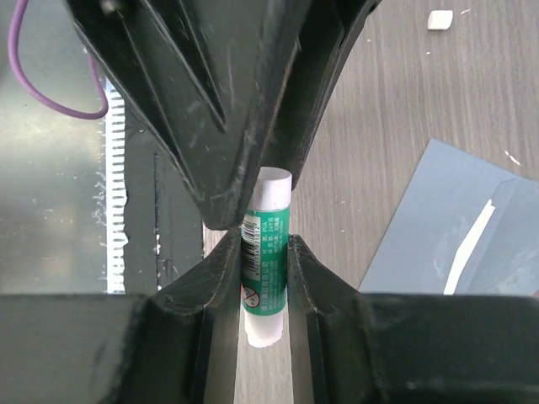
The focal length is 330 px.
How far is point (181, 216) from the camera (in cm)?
41.8
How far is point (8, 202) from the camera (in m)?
0.441
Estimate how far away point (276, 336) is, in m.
0.143
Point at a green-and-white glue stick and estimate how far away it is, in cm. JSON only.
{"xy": [264, 227], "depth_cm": 12.3}
